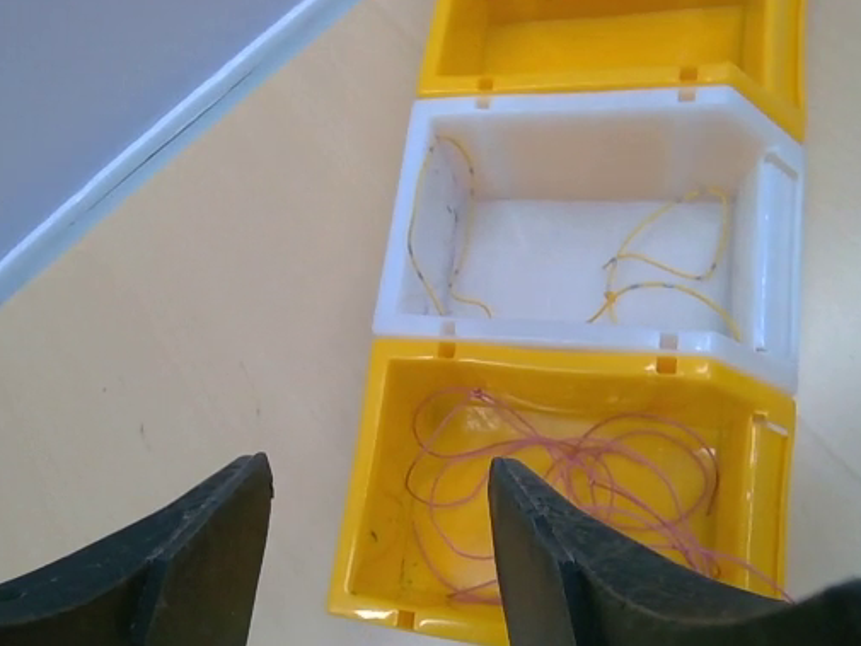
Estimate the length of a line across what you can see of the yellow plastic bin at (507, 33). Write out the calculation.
Physical size ≈ 18.0 cm
Opposite edges: (427, 54), (802, 58)
Size in the image = √((802 − 427)² + (58 − 54)²) = 375 px
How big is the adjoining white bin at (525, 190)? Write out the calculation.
Physical size ≈ 18.3 cm
Opposite edges: (399, 190), (799, 245)
Size in the image = √((799 − 399)² + (245 − 190)²) = 404 px
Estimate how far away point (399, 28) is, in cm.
43.3
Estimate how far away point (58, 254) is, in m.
0.469
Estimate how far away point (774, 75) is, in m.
0.309
